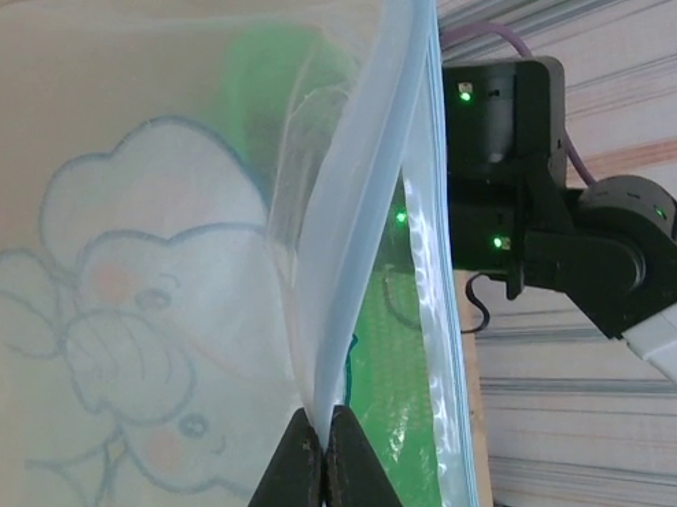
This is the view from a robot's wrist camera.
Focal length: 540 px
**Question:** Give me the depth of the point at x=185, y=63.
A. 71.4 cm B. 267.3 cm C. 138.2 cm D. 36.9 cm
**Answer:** D

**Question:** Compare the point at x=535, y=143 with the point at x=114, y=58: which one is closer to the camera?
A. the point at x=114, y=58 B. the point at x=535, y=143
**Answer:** B

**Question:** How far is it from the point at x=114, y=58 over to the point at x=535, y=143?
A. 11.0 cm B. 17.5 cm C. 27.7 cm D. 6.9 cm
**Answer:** C

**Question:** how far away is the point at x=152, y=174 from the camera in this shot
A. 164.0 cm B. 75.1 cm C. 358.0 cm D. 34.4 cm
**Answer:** D

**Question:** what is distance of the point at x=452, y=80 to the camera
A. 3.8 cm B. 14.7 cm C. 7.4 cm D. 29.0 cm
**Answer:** D

